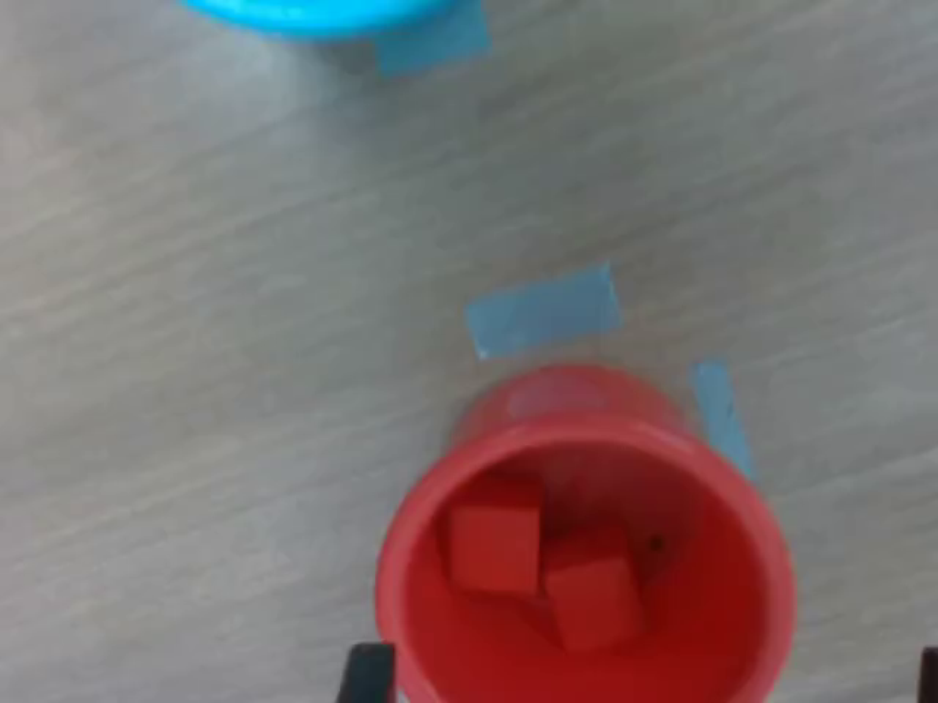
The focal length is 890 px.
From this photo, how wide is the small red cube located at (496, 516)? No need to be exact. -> 25 mm
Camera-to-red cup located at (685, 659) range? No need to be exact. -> 236 mm
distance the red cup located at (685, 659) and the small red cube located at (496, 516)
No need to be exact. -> 61 mm
